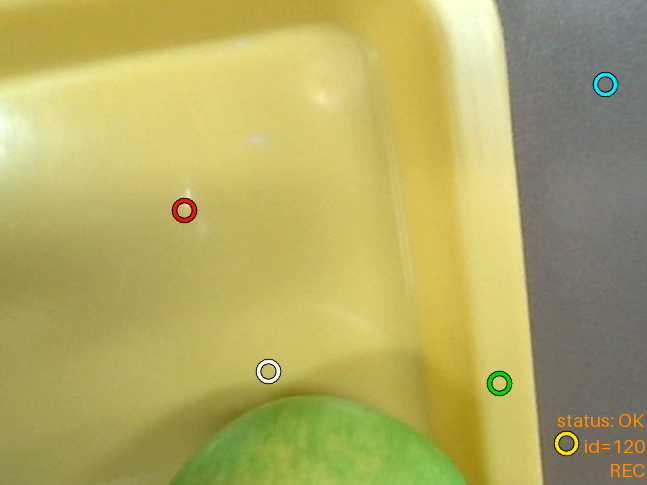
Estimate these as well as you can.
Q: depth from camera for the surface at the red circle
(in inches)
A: 6.8
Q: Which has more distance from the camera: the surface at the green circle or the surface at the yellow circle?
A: surface at the yellow circle
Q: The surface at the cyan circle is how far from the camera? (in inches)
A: 6.9
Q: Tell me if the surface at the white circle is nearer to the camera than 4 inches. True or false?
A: false
